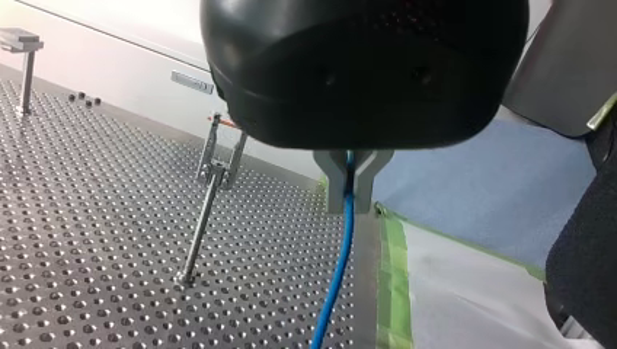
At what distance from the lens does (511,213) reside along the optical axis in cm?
97.3

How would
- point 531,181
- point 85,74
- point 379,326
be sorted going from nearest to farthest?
point 379,326 < point 531,181 < point 85,74

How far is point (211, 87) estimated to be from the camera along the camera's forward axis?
1222mm

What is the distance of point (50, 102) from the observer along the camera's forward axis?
70.6 cm

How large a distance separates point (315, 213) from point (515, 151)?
26.96 inches

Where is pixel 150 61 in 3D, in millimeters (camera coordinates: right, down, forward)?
(-445, -346, 1212)

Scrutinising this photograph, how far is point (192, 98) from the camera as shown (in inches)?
48.70

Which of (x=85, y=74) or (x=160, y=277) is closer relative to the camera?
(x=160, y=277)

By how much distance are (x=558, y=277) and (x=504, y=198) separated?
29.3 centimetres

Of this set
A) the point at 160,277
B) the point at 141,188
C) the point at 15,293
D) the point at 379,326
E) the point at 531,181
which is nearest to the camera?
the point at 15,293

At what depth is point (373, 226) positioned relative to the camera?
707 mm

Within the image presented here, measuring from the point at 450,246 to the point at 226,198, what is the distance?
0.392 meters

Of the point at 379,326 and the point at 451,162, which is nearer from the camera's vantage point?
the point at 379,326

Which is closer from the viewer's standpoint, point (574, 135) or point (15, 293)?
point (15, 293)

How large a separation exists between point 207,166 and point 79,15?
1.111m

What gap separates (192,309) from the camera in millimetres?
400

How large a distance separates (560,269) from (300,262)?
1.570 ft

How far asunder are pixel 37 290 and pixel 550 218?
37.86 inches

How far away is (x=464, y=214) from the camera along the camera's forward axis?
96.3 cm

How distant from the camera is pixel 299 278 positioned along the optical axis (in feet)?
1.656

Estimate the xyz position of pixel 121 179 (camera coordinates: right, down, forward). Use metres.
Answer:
(-0.244, -0.011, 0.563)

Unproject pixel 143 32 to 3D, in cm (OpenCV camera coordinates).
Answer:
(-48.1, -44.1, 125.6)

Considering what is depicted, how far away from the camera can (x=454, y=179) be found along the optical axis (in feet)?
3.407
